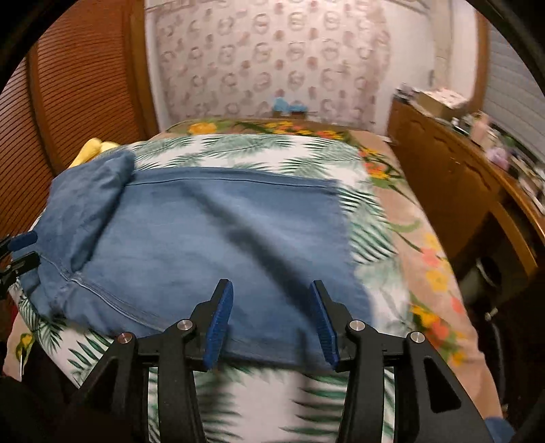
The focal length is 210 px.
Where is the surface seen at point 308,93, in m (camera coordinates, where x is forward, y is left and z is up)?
(1.661, -0.346, 1.266)

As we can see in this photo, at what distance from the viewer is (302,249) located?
0.170 metres

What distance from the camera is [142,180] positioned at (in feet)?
0.815

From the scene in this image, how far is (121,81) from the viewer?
769 millimetres

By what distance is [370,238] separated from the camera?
0.600ft

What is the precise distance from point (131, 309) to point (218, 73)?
213.9cm

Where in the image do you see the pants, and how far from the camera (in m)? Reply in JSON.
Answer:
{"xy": [218, 245], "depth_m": 0.178}

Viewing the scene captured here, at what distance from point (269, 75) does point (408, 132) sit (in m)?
1.302

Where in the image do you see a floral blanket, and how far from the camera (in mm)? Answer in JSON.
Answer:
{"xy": [429, 252], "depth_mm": 500}

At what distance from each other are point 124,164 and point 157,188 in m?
0.066

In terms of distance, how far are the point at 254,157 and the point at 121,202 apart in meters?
0.188

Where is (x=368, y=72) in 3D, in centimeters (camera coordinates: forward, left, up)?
(139.0, -87.7, 143.6)

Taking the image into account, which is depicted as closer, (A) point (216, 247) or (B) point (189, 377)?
(B) point (189, 377)

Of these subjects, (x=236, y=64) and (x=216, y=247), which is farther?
(x=236, y=64)

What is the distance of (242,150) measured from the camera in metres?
0.306

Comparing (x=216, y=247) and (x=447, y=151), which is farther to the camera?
(x=447, y=151)

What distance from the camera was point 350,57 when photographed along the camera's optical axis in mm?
1328

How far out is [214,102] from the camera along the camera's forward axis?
1.781 meters

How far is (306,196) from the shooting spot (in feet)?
0.728
